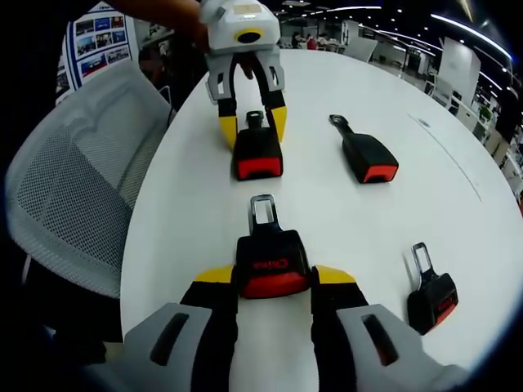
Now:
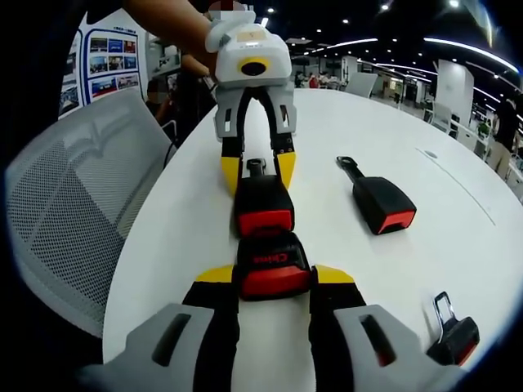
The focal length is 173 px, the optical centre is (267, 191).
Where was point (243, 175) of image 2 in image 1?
[241, 129]
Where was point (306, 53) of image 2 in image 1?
[304, 15]
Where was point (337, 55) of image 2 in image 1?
[338, 19]
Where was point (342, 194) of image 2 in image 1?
[333, 147]
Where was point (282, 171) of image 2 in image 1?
[276, 122]
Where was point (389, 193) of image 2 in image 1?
[374, 148]
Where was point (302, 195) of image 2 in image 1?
[295, 147]
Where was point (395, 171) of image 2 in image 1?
[386, 132]
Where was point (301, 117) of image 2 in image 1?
[295, 77]
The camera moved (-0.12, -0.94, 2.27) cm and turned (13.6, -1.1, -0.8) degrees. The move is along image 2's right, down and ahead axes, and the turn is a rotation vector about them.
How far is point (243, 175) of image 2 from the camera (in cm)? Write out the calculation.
In image 1: (241, 129)
Lens distortion: small
Corrected for the turn = (241, 129) rotated by (-13.6, 1.1, 0.8) degrees = (246, 172)
Disparity in x = 246 - 243 = 3 px, too small to triangulate
Estimated depth ≈ 25.4 cm
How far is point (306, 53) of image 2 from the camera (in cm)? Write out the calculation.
In image 1: (304, 15)
Lens distortion: too large to triangulate
Estimated depth ≈ 452.3 cm
